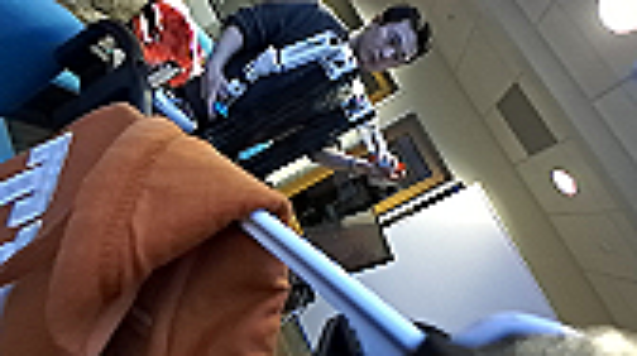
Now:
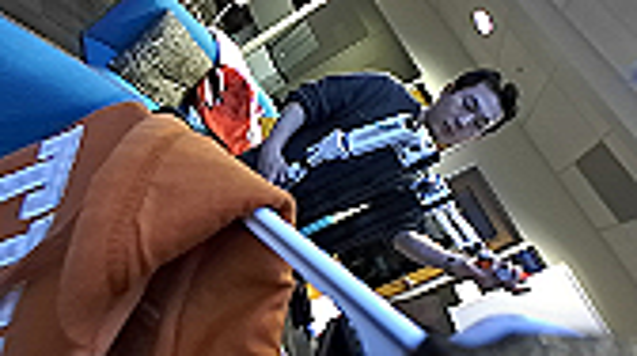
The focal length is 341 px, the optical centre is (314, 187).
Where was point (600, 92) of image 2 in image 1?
[514, 36]
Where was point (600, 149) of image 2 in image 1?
[515, 90]
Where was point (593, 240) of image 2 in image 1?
[510, 174]
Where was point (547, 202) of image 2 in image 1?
[474, 143]
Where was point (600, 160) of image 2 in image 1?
[515, 101]
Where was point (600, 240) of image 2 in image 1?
[516, 174]
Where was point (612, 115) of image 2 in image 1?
[522, 57]
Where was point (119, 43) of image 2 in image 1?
out of view
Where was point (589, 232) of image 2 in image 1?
[507, 168]
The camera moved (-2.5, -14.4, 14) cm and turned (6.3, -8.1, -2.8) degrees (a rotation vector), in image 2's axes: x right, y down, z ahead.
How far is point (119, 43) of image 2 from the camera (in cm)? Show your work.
Same point in image 1: out of view, so can't triangulate
Depth ≈ 134.9 cm
